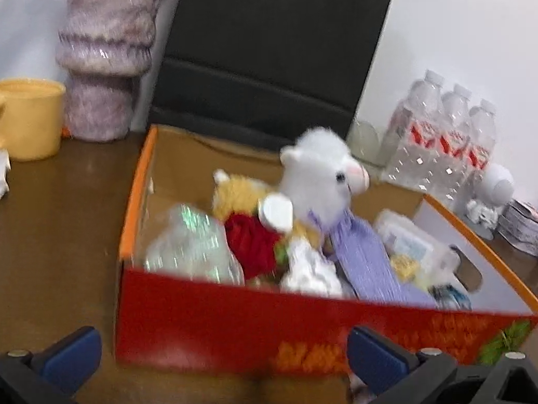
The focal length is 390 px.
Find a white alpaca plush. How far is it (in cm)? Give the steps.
Pixel: (320, 180)
Endpoints: (294, 145), (344, 211)
Apparent size = sqrt((344 - 294)^2 + (211 - 145)^2) = 83 px
Actual size ≈ 6.3 cm
Distance = focal length * actual size / apparent size = 390 * 6.3 / 83 = 29.6 cm
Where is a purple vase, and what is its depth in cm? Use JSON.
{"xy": [107, 37], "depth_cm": 40.8}
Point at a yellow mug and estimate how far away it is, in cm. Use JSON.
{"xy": [20, 119], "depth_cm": 36.8}
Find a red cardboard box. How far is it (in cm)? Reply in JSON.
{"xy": [173, 323], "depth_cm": 18.7}
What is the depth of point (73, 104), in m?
0.466
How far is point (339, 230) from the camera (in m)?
0.299
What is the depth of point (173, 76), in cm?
44.5
